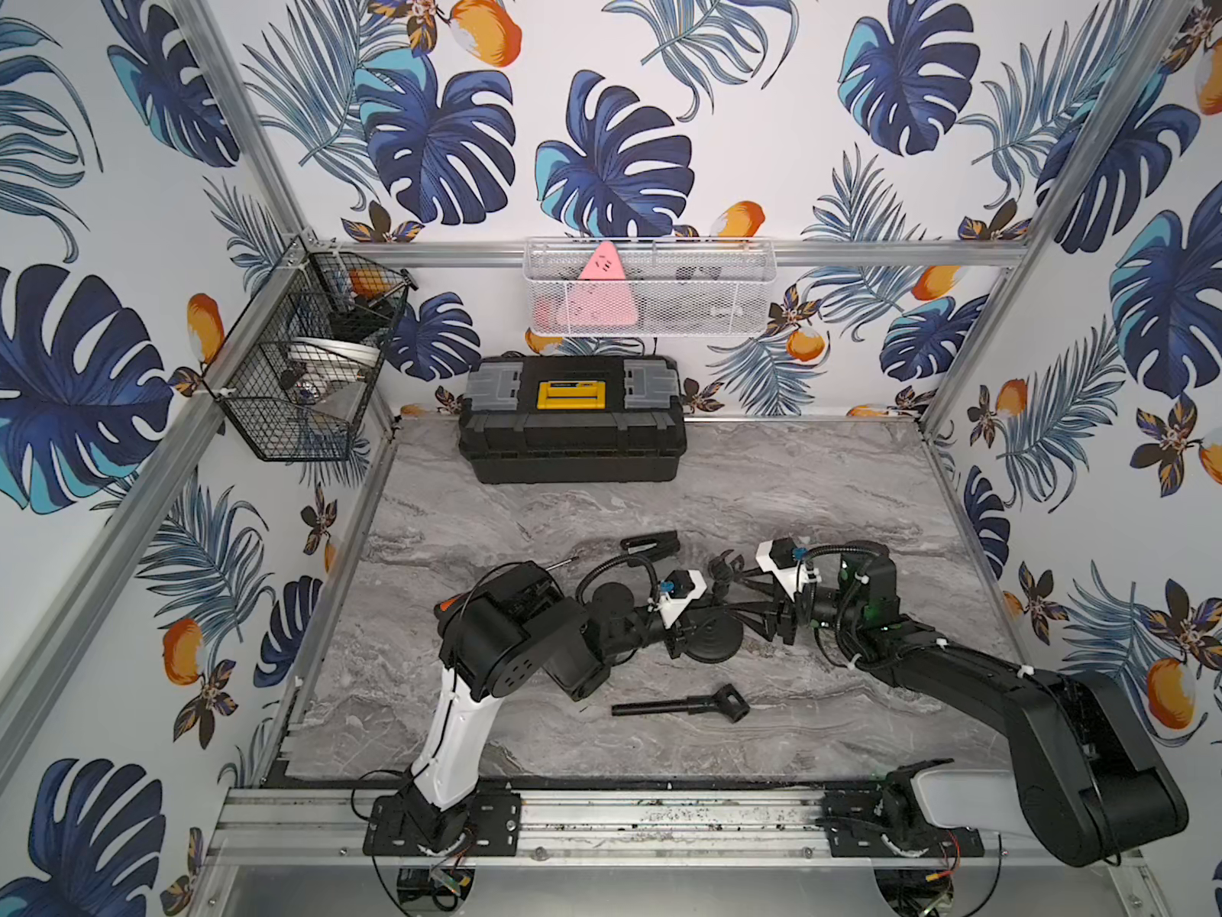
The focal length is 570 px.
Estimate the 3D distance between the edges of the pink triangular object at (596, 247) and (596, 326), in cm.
12.2
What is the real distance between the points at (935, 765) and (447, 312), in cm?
103.2
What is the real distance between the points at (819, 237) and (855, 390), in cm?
39.8
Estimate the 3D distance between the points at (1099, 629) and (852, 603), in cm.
41.1
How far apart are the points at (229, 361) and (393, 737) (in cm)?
57.1
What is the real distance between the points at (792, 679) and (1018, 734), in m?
0.44
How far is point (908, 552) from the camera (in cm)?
103.7
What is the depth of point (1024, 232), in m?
0.94
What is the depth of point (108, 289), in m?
0.60
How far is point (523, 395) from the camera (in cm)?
103.2
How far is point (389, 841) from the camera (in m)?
0.74
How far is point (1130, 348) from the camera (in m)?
0.76
